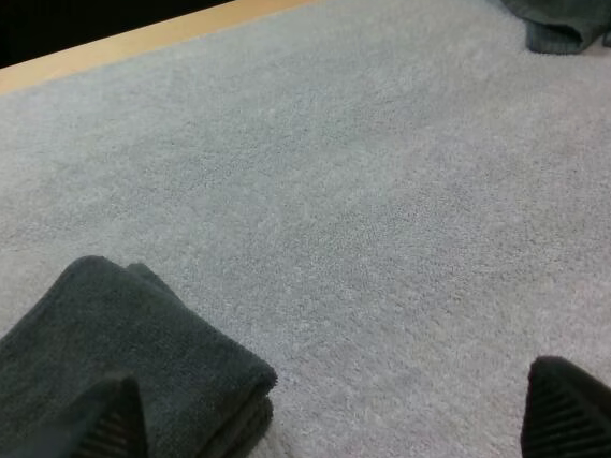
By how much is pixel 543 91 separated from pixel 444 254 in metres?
0.190

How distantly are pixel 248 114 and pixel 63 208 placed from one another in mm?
168

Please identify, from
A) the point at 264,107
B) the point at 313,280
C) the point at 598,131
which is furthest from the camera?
the point at 264,107

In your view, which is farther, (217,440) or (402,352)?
(402,352)

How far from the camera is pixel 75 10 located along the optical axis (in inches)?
44.94

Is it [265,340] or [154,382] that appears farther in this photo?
[265,340]

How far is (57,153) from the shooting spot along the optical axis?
21.91 inches

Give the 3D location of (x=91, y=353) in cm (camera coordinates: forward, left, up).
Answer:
(35.2, 11.5, -6.7)

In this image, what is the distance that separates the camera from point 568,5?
57.9 cm

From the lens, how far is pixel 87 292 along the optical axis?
1.237 feet

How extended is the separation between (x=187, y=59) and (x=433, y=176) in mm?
287

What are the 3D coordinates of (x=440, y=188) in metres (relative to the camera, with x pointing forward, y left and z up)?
(0.464, -0.096, 0.029)

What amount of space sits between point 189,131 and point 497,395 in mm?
334

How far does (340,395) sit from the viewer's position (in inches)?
14.17

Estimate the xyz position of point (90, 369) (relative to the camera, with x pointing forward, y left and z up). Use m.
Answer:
(0.346, 0.114, -0.075)

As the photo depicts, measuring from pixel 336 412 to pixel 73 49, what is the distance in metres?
0.515

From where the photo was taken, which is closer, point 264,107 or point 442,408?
point 442,408

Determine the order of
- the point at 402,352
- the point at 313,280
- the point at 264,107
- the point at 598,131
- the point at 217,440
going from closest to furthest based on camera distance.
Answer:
the point at 217,440
the point at 402,352
the point at 313,280
the point at 598,131
the point at 264,107

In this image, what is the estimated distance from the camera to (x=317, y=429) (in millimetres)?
347

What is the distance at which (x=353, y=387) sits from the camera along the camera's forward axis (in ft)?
1.188

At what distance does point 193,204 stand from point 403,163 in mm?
159

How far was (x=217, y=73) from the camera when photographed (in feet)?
2.002

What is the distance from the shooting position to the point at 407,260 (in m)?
0.422
